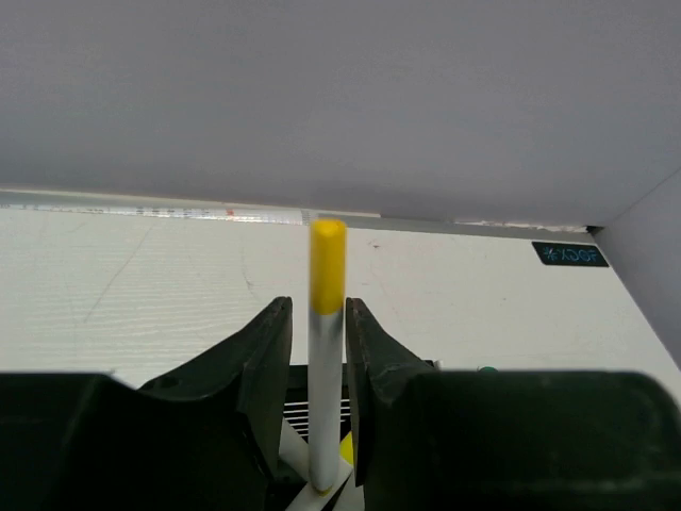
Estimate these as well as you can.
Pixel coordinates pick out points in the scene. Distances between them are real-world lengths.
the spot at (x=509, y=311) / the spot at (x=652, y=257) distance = 25 cm.
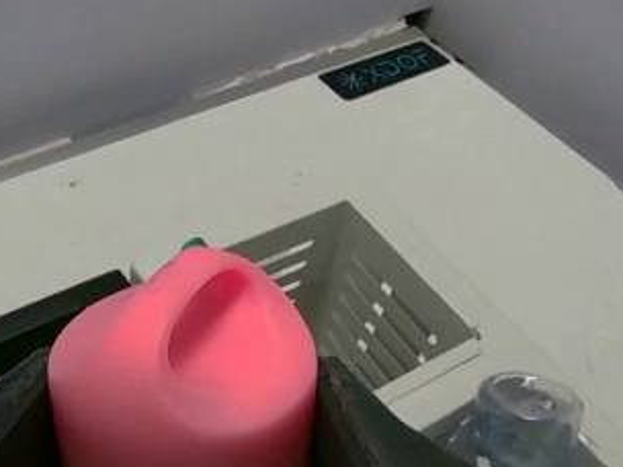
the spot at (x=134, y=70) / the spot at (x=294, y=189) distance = 14 cm.
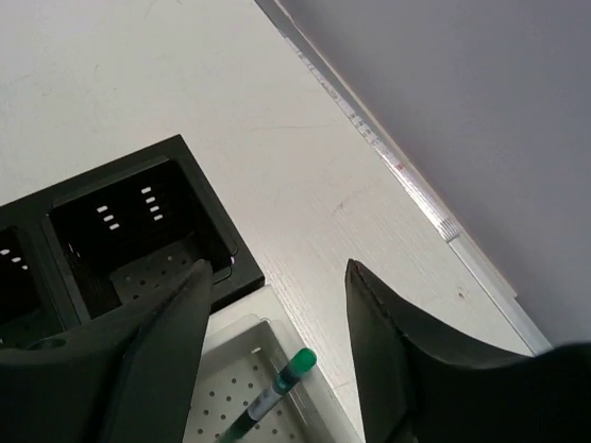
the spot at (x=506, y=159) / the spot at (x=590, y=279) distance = 11 cm.
